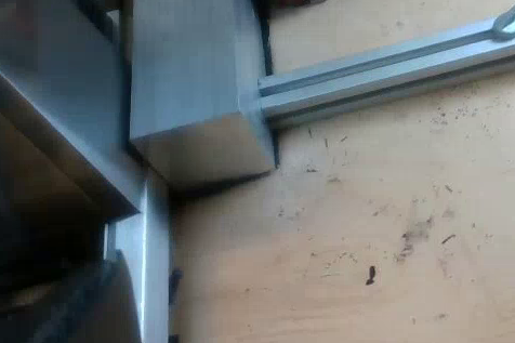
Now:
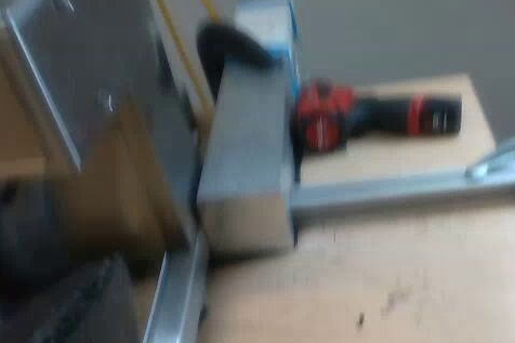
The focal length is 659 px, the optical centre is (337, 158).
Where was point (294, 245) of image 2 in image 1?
[276, 163]
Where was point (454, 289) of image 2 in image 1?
[489, 215]
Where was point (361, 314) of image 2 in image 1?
[372, 266]
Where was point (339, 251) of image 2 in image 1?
[333, 166]
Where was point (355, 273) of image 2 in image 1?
[357, 200]
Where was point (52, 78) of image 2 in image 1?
out of view
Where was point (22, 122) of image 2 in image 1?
out of view
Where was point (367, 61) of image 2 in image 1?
out of view
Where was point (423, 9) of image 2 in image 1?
out of view
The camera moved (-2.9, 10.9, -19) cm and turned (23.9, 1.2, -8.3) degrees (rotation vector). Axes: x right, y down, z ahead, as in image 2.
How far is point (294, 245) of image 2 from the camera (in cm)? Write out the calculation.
In image 1: (276, 163)
Lens distortion: small
Corrected for the turn = (276, 163) rotated by (-23.9, -1.2, 8.3) degrees = (234, 444)
Disparity in y = 444 - 245 = 199 px
Pixels from centre = 444 - 158 = 286 px
Depth = (focal length * move down - pixels from centre * move ahead) / disparity = (659 * 10.9 - 286 * (-19)) / 199 = (7183.1 - (-5434)) / 199 = 12617.1 / 199 = 63.4 cm
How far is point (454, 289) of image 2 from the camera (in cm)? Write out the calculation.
In image 1: (489, 215)
Lens distortion: small
Corrected for the turn = (489, 215) rotated by (-23.9, -1.2, 8.3) degrees = (462, 544)
Disparity in y = 544 - 289 = 255 px
Pixels from centre = 544 - 158 = 386 px
Depth = (focal length * move down - pixels from centre * move ahead) / disparity = (659 * 10.9 - 386 * (-19)) / 255 = (7183.1 - (-7334)) / 255 = 14517.1 / 255 = 56.9 cm
